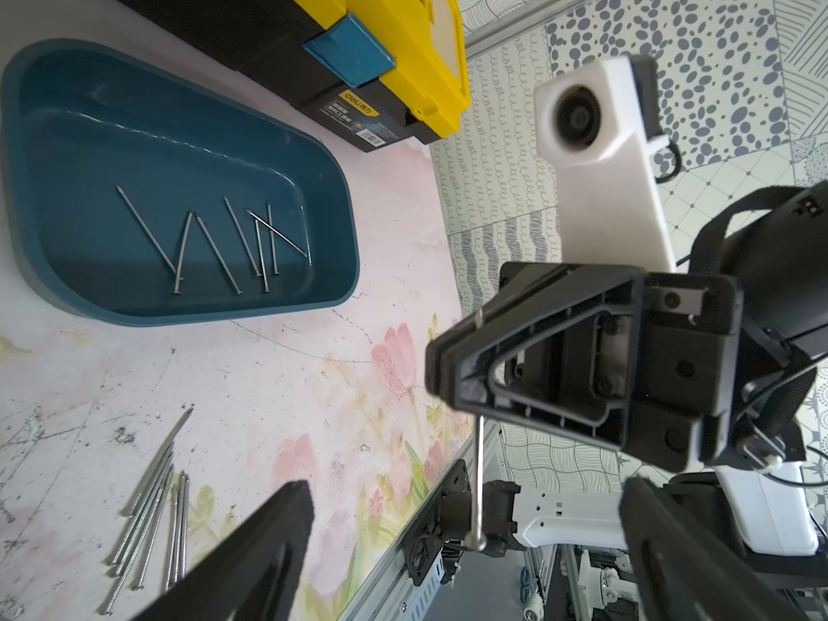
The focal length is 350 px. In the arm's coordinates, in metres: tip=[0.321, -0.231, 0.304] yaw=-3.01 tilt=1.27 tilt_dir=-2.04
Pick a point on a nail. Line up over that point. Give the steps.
Nail: at (236, 292)
Where the gripper would land: (70, 489)
Error right in the image ~ 0.056 m
Error up in the image ~ 0.155 m
Image right, in the arm's axes = (cos(yaw), sin(yaw)) = (cos(-3.01), sin(-3.01)) = (-0.991, -0.131)
Image up, in the arm's axes = (-sin(yaw), cos(yaw)) = (0.131, -0.991)
Move = error right * image right + error up * image up = 0.056 * (-0.991, -0.131) + 0.155 * (0.131, -0.991) = (-0.035, -0.161) m
Target = tip + move = (0.321, -0.231) + (-0.035, -0.161) = (0.286, -0.392) m
Distance to move = sqrt((-0.035)**2 + (-0.161)**2) = 0.165 m
Lined up before the move (within 0.02 m)? 0.165 >= 0.02, so no
